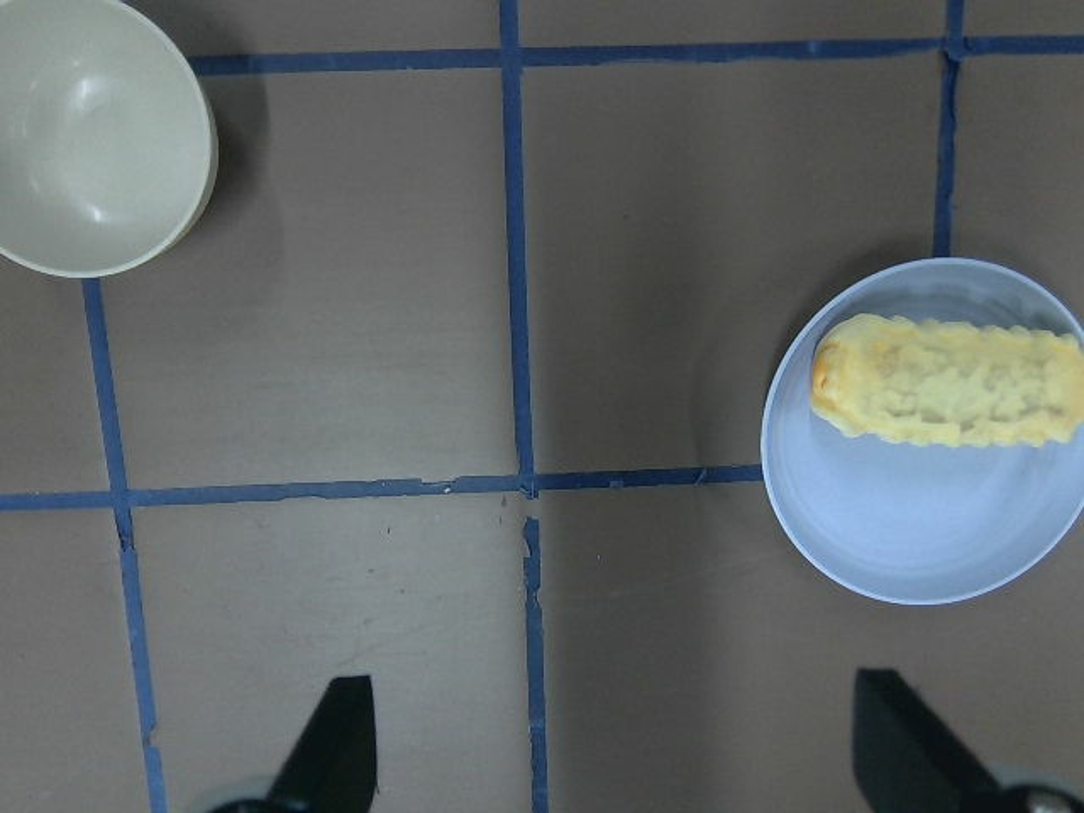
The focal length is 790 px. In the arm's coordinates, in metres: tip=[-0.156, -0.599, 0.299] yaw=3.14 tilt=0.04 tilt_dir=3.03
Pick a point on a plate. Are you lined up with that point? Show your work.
Plate: pixel (905, 524)
Spot straight below the gripper: (552, 446)
Gap right in the picture: about 0.212 m
Gap up in the picture: about -0.053 m
Picture right, in the arm's axes = (cos(yaw), sin(yaw)) = (cos(3.14), sin(3.14)) = (-1.000, 0.002)
Picture up, in the arm's axes = (-sin(yaw), cos(yaw)) = (-0.002, -1.000)
Move = gap right * picture right + gap up * picture up = 0.212 * (-1.000, 0.002) + (-0.053) * (-0.002, -1.000) = (-0.212, 0.053) m
New position = tip + move = (-0.156, -0.599) + (-0.212, 0.053) = (-0.368, -0.546) m
Length of the move = sqrt((-0.212)^2 + 0.053^2) = 0.219 m
Lined up (within 0.02 m)? 0.219 >= 0.02, so no
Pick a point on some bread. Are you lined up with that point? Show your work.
Bread: pixel (898, 380)
Spot straight below the gripper: (552, 446)
Gap right in the picture: about 0.182 m
Gap up in the picture: about 0.039 m
Picture right, in the arm's axes = (cos(yaw), sin(yaw)) = (cos(3.14), sin(3.14)) = (-1.000, 0.002)
Picture up, in the arm's axes = (-sin(yaw), cos(yaw)) = (-0.002, -1.000)
Move = gap right * picture right + gap up * picture up = 0.182 * (-1.000, 0.002) + 0.039 * (-0.002, -1.000) = (-0.182, -0.039) m
New position = tip + move = (-0.156, -0.599) + (-0.182, -0.039) = (-0.338, -0.638) m
Length of the move = sqrt((-0.182)^2 + (-0.039)^2) = 0.186 m
Lined up (within 0.02 m)? 0.186 >= 0.02, so no
